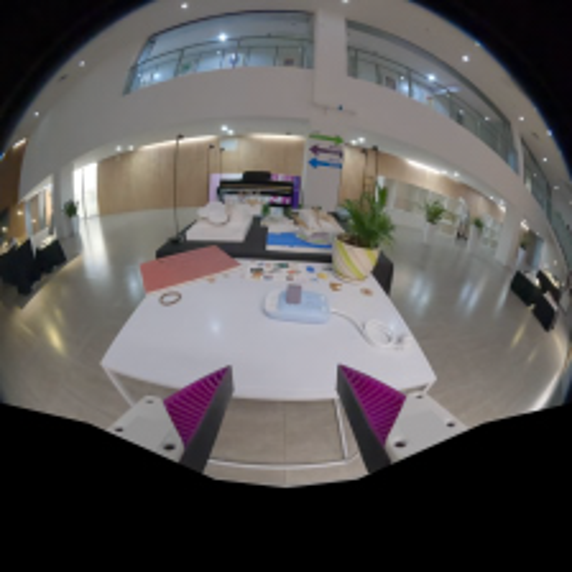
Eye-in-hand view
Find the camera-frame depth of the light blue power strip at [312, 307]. 60.3 cm.
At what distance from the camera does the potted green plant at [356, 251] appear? 72.6 cm.
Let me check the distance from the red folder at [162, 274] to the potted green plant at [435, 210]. 558.8 cm.
